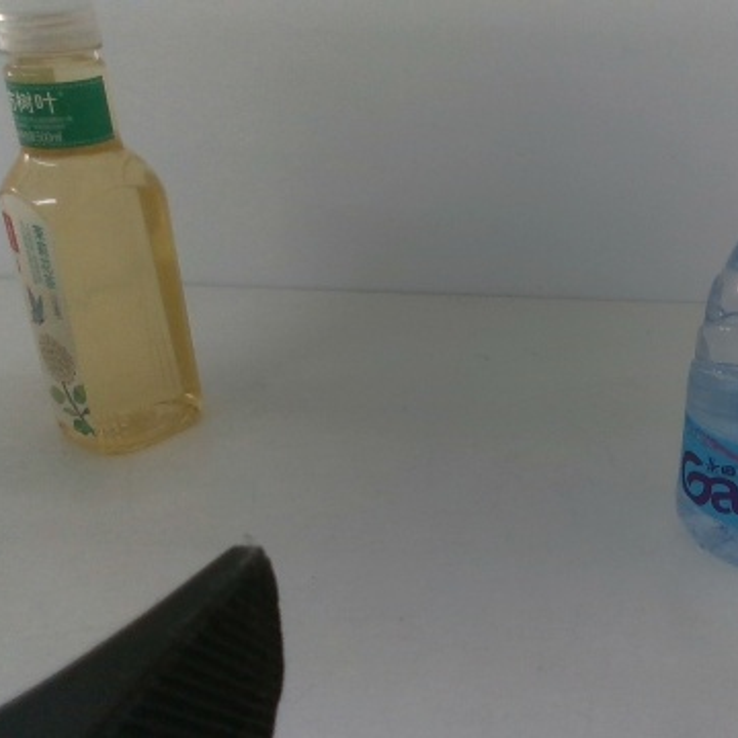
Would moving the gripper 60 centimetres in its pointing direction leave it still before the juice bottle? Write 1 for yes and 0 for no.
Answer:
0
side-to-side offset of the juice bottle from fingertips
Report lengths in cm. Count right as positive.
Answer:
-19.5
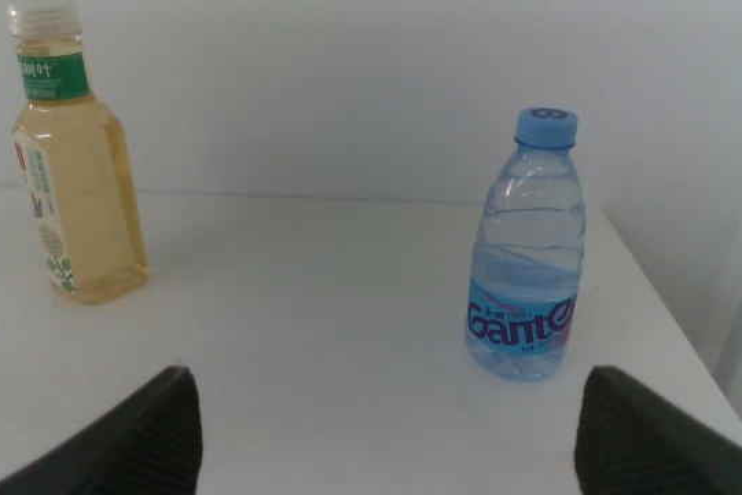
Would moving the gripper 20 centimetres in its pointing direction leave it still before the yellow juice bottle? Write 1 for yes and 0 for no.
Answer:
1
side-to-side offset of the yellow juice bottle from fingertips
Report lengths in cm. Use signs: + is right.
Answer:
-19.2
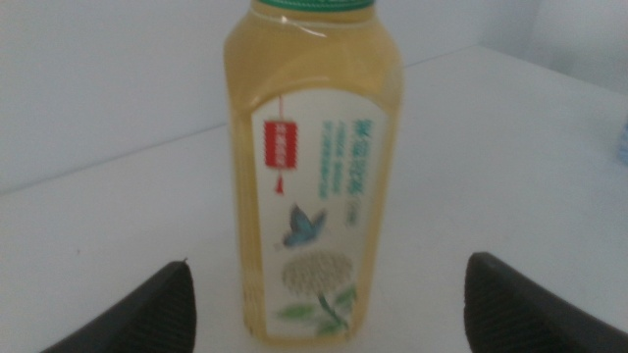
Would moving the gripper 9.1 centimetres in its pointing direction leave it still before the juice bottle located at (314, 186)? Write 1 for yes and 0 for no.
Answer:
0
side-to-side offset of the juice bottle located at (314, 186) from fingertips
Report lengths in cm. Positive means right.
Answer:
-0.5
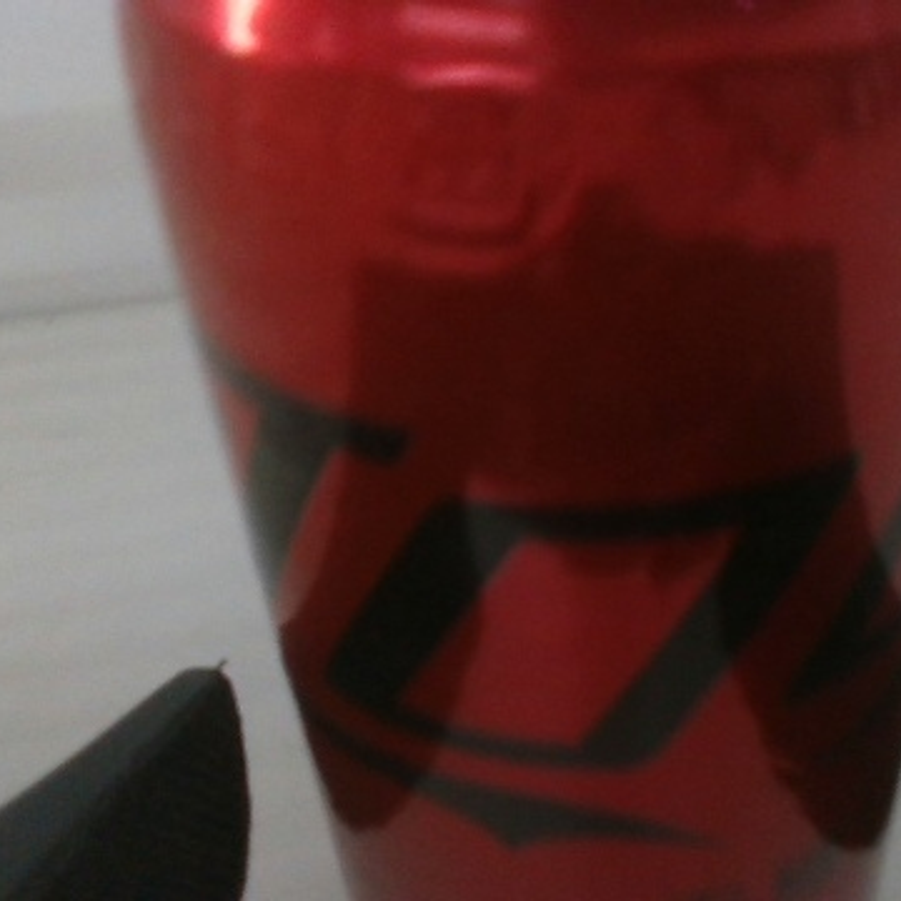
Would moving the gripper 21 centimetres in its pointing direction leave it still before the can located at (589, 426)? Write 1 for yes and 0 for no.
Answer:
0
